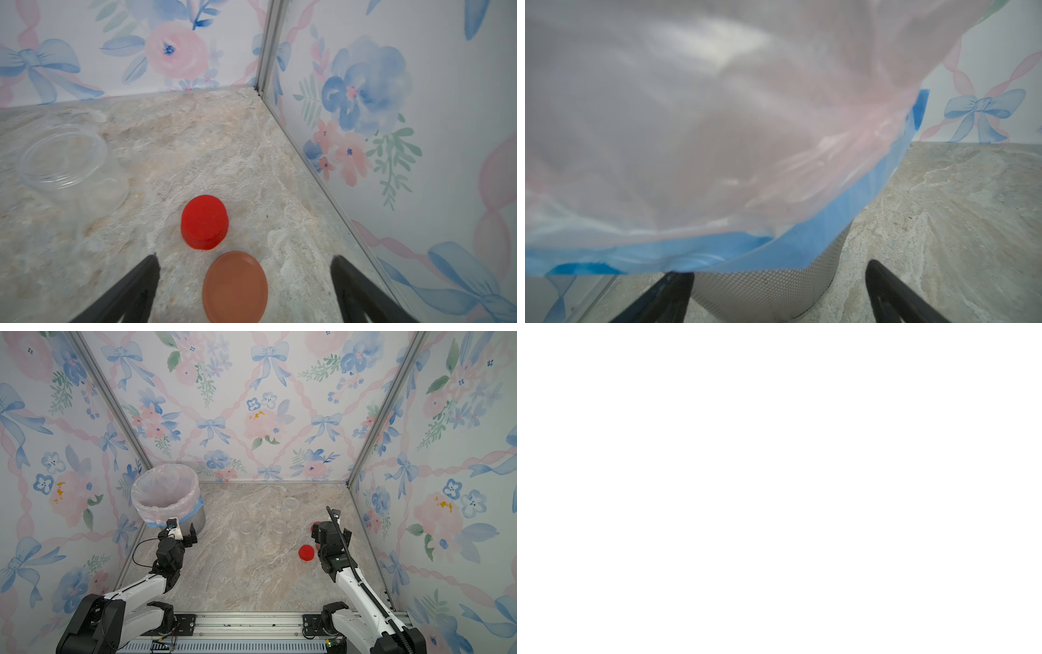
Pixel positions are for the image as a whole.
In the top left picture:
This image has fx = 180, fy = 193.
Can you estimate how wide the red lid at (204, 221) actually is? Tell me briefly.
I'd estimate 6.7 cm.
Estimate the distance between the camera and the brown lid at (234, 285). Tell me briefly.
It's 22.7 cm away.
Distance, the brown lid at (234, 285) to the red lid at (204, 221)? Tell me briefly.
Approximately 8.5 cm.
